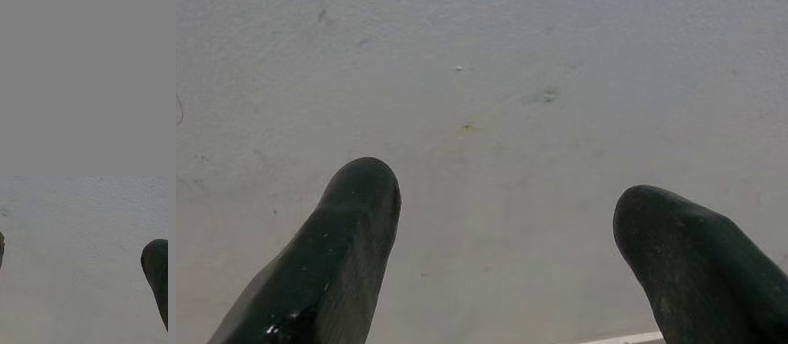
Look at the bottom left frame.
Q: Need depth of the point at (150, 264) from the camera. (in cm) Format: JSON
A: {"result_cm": 9.9}
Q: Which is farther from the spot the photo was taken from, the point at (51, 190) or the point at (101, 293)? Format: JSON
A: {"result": "point at (101, 293)"}
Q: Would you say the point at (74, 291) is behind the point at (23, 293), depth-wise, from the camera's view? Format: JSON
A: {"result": false}
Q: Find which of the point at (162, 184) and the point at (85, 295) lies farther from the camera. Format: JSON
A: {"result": "point at (85, 295)"}
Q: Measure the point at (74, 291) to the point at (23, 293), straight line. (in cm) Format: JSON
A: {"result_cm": 12.4}
